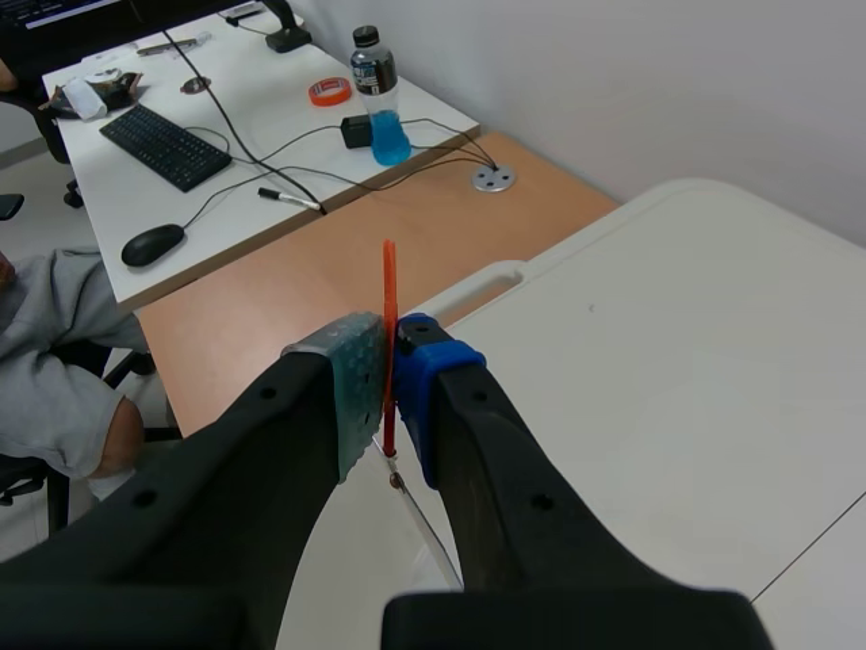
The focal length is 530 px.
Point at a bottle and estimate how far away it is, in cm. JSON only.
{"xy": [374, 71], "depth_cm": 82.0}
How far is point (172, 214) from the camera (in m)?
0.933
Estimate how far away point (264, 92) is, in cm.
119.4
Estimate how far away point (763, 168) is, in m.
0.595
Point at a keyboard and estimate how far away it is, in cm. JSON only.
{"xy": [157, 142], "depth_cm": 108.2}
